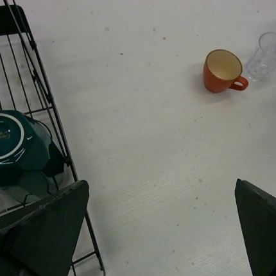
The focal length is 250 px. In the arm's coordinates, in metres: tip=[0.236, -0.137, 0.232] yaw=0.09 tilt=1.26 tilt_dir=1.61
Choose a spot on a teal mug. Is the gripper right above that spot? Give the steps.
Teal mug: pixel (2, 144)
Where the gripper would land: (137, 235)
Gap right in the picture ≈ -0.127 m
Gap up in the picture ≈ 0.058 m
Picture right, in the arm's axes = (cos(yaw), sin(yaw)) = (cos(0.09), sin(0.09)) = (0.996, 0.090)
Picture up, in the arm's axes = (-sin(yaw), cos(yaw)) = (-0.090, 0.996)
Move = gap right × picture right + gap up × picture up = -0.127 × (0.996, 0.090) + 0.058 × (-0.090, 0.996) = (-0.132, 0.046) m
New position = tip + move = (0.236, -0.137) + (-0.132, 0.046) = (0.104, -0.091) m
Length of the move = √((-0.132)² + 0.046²) = 0.140 m
Lined up (within 0.02 m)? 0.140 ≥ 0.02, so no
